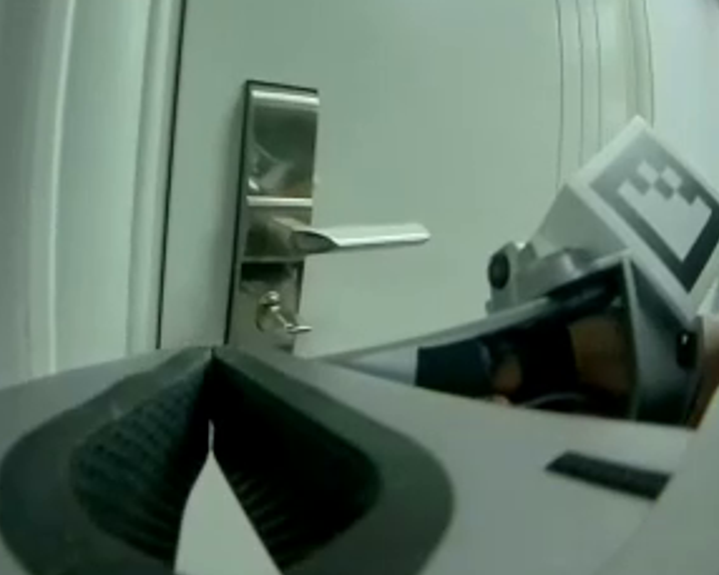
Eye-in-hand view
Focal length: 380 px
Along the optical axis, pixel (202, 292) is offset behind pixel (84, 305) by 2.7 inches.
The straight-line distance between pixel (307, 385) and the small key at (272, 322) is 10.6 inches.
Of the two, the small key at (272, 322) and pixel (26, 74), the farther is the small key at (272, 322).
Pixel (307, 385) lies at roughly 3.7 inches from the camera.
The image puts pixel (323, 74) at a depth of 12.3 inches.
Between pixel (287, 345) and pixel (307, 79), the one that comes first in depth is pixel (307, 79).
